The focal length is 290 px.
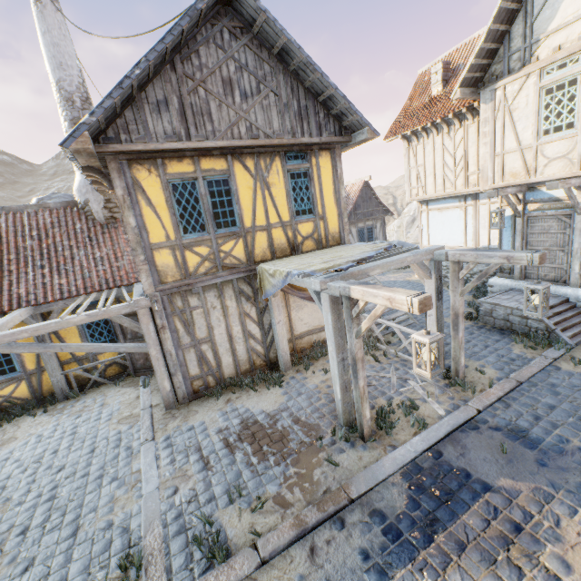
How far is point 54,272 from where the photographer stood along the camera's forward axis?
8.51m

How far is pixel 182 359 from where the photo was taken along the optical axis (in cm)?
719

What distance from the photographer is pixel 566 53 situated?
281 inches

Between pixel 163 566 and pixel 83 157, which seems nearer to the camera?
pixel 163 566

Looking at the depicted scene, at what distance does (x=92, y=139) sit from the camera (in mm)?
5496

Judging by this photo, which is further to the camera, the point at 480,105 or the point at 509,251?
the point at 480,105

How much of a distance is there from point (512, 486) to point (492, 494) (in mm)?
343

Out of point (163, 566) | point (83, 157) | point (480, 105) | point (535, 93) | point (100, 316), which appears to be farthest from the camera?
point (480, 105)

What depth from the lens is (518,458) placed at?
4512 millimetres

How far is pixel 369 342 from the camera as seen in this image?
8.62m

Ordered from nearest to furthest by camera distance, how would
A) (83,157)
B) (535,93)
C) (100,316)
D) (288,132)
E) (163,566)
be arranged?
(163,566) < (83,157) < (100,316) < (288,132) < (535,93)

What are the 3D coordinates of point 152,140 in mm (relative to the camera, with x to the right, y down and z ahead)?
(-2839, -3101, 5996)

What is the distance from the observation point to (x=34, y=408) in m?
8.36

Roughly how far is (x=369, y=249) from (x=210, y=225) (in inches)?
152

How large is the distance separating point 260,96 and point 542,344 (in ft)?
30.0

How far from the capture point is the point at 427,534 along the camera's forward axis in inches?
146

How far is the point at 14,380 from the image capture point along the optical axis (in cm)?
816

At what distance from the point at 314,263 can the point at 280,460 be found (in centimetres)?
378

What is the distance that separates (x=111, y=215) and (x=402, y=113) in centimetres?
1345

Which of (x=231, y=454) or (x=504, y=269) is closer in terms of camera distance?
(x=231, y=454)

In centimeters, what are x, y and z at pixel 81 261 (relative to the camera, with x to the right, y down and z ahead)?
(-640, -87, 888)

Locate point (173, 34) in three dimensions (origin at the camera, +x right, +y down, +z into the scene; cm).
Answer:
(-215, -471, 535)

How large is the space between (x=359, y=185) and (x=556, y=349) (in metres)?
17.2
